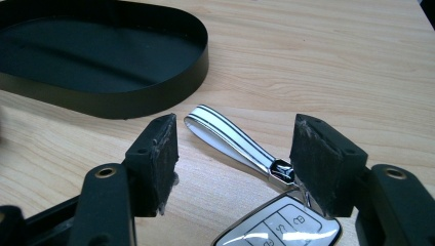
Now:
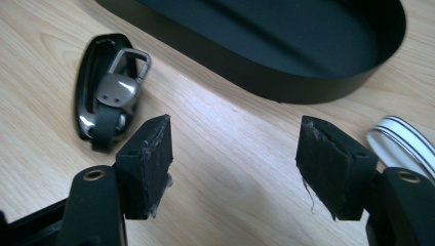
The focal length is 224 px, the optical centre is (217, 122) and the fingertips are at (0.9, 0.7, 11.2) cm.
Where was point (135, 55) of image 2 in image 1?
out of view
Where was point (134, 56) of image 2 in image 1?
out of view
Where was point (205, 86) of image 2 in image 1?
[61, 122]
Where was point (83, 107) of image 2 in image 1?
out of view
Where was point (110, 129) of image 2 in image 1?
out of view
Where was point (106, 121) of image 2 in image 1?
out of view
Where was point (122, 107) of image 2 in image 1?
out of view
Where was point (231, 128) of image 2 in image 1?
[80, 149]
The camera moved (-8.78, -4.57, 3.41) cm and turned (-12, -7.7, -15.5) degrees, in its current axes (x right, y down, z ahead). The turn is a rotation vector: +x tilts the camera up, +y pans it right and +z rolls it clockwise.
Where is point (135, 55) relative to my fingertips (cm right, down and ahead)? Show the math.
In image 1: out of view, so can't triangulate
Depth ≈ 14.2 cm
Right of the camera = (x - centre x) * depth / focal length = (135 - 217) * 14.2 / 224 = -5.2 cm
Down from the camera = (y - centre y) * depth / focal length = (55 - 122) * 14.2 / 224 = -4.2 cm
From the fingertips = (right, down, depth) - fingertips = (-5.2, -4.2, 14.2) - (0.9, 0.7, 11.2) = (-6.1, -4.9, 3.0) cm
Between the fingers? no
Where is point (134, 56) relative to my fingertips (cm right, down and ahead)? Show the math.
In image 1: out of view, so can't triangulate
Depth ≈ 14.4 cm
Right of the camera = (x - centre x) * depth / focal length = (134 - 217) * 14.4 / 224 = -5.3 cm
Down from the camera = (y - centre y) * depth / focal length = (56 - 122) * 14.4 / 224 = -4.2 cm
From the fingertips = (right, down, depth) - fingertips = (-5.3, -4.2, 14.4) - (0.9, 0.7, 11.2) = (-6.2, -4.9, 3.2) cm
Between the fingers? no
